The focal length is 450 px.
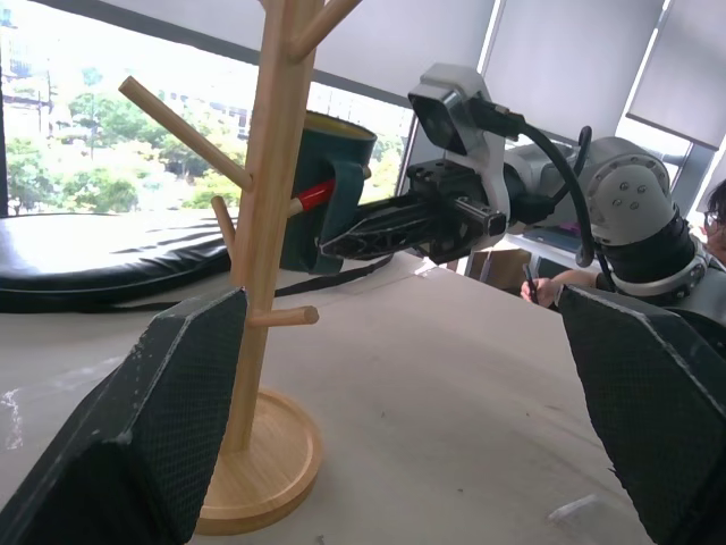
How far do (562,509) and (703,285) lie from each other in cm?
20.2

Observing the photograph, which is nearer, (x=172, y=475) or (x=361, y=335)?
(x=172, y=475)

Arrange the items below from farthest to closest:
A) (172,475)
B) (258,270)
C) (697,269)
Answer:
1. (697,269)
2. (258,270)
3. (172,475)

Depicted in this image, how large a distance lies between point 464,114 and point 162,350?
0.805 feet

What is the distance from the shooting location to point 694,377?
62 millimetres

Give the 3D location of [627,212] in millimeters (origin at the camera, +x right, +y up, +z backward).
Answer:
(194, 45, -325)

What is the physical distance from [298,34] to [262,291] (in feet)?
0.41

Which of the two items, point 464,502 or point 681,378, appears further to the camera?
point 464,502

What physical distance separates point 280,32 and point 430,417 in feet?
0.98

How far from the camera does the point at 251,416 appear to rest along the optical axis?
27.6 cm

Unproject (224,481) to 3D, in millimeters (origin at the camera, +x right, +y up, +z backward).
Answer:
(-79, -119, -253)

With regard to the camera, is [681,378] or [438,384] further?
[438,384]

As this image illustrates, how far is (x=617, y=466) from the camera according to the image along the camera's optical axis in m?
0.08

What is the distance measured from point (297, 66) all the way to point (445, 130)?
11.1 cm

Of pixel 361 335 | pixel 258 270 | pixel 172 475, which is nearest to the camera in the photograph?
pixel 172 475

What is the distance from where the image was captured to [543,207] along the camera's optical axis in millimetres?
310

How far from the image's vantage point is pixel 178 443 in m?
0.07

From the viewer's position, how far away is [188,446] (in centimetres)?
6.9

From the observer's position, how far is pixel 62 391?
310 millimetres

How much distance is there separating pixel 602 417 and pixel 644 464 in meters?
0.01

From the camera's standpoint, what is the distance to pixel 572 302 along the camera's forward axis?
99mm

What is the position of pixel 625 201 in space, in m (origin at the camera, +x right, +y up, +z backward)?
(0.190, 0.053, -0.321)

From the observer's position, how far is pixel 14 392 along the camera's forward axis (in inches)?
11.77
